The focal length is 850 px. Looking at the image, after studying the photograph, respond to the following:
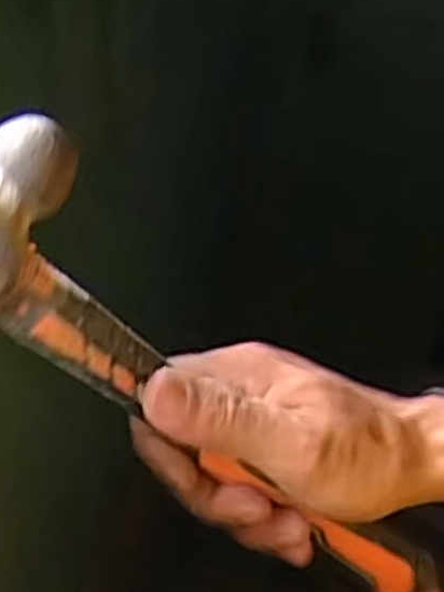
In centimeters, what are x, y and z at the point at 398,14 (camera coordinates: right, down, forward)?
(24.2, -38.7, 123.9)

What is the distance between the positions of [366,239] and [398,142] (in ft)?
0.770

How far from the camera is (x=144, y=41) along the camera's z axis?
1099mm

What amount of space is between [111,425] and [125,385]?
1097 mm

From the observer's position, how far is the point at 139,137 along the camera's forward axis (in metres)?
1.263

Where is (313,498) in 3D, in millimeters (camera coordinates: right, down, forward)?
(35, 78, 324)

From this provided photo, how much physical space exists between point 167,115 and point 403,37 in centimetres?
36.0

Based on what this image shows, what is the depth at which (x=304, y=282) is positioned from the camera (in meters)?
1.766

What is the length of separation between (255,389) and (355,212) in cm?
133.6

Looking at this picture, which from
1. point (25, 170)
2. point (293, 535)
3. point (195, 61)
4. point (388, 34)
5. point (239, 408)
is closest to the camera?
point (25, 170)

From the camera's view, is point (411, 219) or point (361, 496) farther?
point (411, 219)

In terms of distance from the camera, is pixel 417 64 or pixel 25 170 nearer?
pixel 25 170

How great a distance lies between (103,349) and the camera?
0.987 feet

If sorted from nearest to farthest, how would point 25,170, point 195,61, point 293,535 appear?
point 25,170 < point 293,535 < point 195,61

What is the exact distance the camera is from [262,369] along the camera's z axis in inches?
13.41

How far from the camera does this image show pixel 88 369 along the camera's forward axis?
0.302 m

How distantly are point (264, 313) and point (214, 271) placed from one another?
0.617 ft

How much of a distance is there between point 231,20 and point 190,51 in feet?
0.228

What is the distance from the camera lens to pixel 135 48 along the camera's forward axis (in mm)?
1085

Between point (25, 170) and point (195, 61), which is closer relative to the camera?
point (25, 170)

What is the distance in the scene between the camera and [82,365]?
299 mm

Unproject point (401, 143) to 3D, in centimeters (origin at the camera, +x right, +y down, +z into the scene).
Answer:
(31.0, -26.2, 153.1)

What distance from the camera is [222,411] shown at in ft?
1.026
